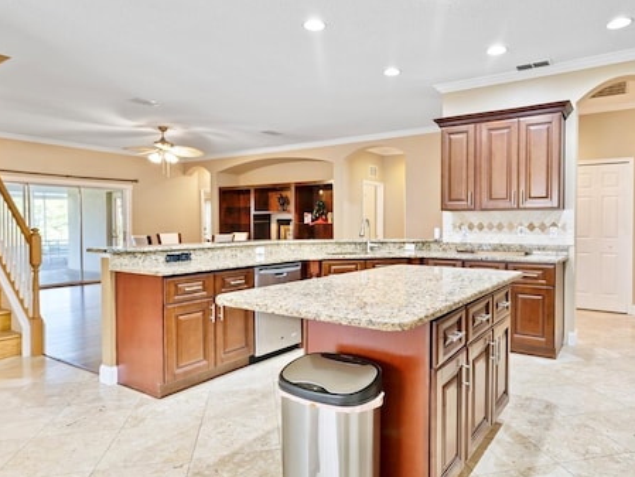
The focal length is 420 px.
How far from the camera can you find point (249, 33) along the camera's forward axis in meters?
3.32

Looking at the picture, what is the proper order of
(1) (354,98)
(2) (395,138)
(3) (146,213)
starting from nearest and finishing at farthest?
(1) (354,98), (2) (395,138), (3) (146,213)

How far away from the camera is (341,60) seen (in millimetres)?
3831

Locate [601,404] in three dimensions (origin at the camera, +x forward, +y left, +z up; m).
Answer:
(2.66, -1.88, -1.09)

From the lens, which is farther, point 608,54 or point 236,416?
point 608,54

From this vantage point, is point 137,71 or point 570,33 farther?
point 137,71

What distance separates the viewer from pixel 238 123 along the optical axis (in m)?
6.52

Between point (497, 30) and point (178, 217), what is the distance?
8.17 metres

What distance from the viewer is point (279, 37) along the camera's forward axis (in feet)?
11.1

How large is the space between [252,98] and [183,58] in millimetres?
1315

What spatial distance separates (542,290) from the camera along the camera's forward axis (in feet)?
11.4

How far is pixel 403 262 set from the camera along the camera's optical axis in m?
4.40

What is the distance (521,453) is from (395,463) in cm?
92

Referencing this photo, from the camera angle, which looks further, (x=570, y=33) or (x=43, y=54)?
(x=43, y=54)

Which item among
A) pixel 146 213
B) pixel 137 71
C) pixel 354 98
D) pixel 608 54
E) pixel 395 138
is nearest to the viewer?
pixel 608 54

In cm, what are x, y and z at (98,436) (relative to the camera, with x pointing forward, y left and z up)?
(258, 123, -112)

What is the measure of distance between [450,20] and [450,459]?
281 centimetres

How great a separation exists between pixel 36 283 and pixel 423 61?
4.18m

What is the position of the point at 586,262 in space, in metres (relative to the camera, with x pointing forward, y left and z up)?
(5.28, -3.56, -0.32)

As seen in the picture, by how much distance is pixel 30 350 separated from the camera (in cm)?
417

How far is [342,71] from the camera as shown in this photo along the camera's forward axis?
4132 mm

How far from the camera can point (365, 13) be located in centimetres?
290

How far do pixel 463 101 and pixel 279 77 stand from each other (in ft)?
6.47
